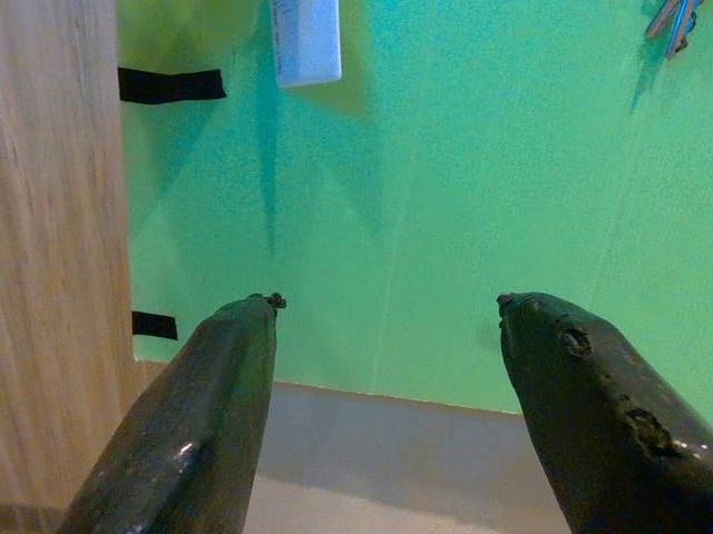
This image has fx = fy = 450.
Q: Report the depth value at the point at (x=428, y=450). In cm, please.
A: 35.4
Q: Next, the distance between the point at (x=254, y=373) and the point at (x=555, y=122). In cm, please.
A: 22.8
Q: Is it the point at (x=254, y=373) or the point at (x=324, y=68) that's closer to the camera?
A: point at (x=254, y=373)
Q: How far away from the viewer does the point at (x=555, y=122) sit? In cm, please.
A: 24.3
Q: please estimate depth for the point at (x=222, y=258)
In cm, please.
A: 28.3
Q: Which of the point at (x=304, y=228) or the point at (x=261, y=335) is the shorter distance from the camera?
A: point at (x=261, y=335)
